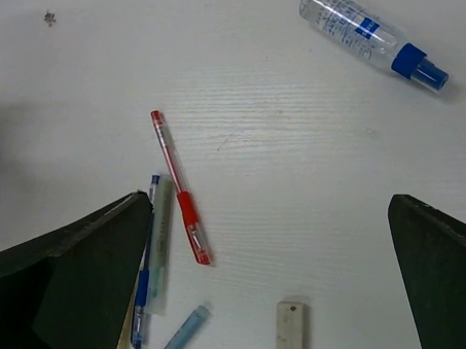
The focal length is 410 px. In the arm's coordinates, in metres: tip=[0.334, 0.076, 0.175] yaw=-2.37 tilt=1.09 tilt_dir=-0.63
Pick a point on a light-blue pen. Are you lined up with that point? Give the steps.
Light-blue pen: at (195, 319)
Going straight down, the gripper lands at: (342, 217)
Gap right in the picture ≈ -0.121 m
Gap up in the picture ≈ -0.081 m
Picture right, in the arm's axes = (cos(yaw), sin(yaw)) = (cos(-2.37), sin(-2.37)) = (-0.717, -0.697)
Picture up, in the arm's axes = (-sin(yaw), cos(yaw)) = (0.697, -0.717)
Move = gap right * picture right + gap up * picture up = -0.121 * (-0.717, -0.697) + (-0.081) * (0.697, -0.717) = (0.030, 0.142) m
Goal = tip + move = (0.334, 0.076) + (0.030, 0.142) = (0.364, 0.218) m
Length of the move = sqrt(0.030^2 + 0.142^2) = 0.145 m
Lined up (within 0.02 m)? 0.145 >= 0.02, so no
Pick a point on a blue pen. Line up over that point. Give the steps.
Blue pen: at (141, 316)
Going straight down, the gripper lands at: (342, 217)
Gap right in the picture ≈ -0.174 m
Gap up in the picture ≈ -0.082 m
Picture right, in the arm's axes = (cos(yaw), sin(yaw)) = (cos(-2.37), sin(-2.37)) = (-0.717, -0.697)
Picture up, in the arm's axes = (-sin(yaw), cos(yaw)) = (0.697, -0.717)
Move = gap right * picture right + gap up * picture up = -0.174 * (-0.717, -0.697) + (-0.082) * (0.697, -0.717) = (0.068, 0.180) m
Goal = tip + move = (0.334, 0.076) + (0.068, 0.180) = (0.402, 0.256) m
Length of the move = sqrt(0.068^2 + 0.180^2) = 0.192 m
Lined up already (within 0.02 m)? 0.192 >= 0.02, so no
